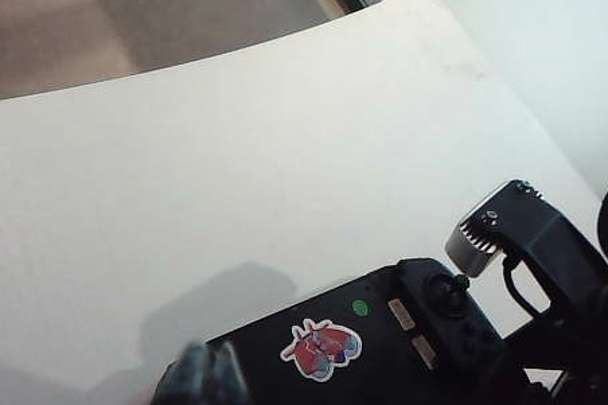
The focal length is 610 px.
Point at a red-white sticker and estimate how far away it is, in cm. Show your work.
Location: (324, 346)
Edges: (294, 338), (348, 362)
Size in pixels = √((348 − 294)² + (362 − 338)²) = 59 px
Real size ≈ 3.4 cm
Depth = focal length × real size ÷ size in pixels = 610 × 3.4 ÷ 59 = 35.2 cm
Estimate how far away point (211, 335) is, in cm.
36.1
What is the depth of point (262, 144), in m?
0.456
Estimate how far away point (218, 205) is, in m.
0.413
